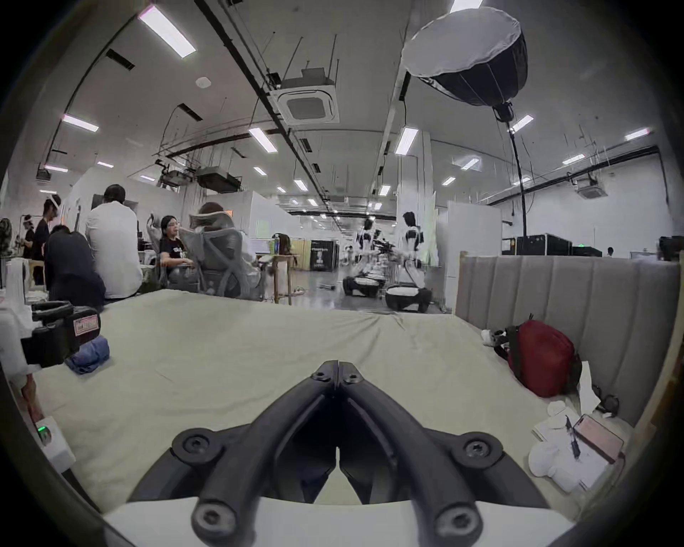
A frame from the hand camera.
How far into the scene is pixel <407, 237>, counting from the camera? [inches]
Roughly 113.4 in from the viewpoint.
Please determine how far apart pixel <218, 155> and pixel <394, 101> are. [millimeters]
Somewhere around 6164 mm.
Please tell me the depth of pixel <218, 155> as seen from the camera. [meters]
I'd estimate 5.655 m.
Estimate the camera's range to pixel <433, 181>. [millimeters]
It's roughly 5924 mm from the lens.
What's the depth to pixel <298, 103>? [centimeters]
It's about 246.0 cm away.
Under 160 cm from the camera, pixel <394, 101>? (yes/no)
no
